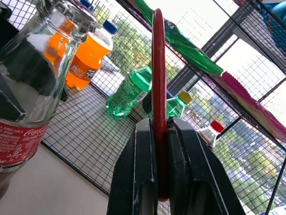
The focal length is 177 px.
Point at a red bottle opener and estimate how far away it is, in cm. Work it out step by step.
Position in the image: (157, 89)
Endpoints: (156, 9), (162, 200)
Size in the image = √((162 − 156)² + (200 − 9)²) = 191 px
Real size ≈ 9.2 cm
Depth = focal length × real size ÷ size in the image = 177 × 9.2 ÷ 191 = 8.5 cm
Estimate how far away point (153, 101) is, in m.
0.083
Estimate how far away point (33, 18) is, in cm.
11.4
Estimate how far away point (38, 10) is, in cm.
11.2
